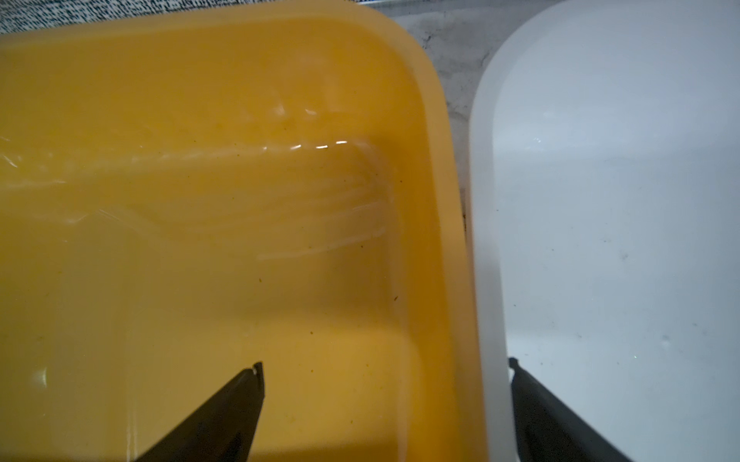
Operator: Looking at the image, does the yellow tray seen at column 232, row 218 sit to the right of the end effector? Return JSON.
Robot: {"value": false}
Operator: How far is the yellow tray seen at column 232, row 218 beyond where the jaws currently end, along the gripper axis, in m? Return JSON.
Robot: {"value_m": 0.078}
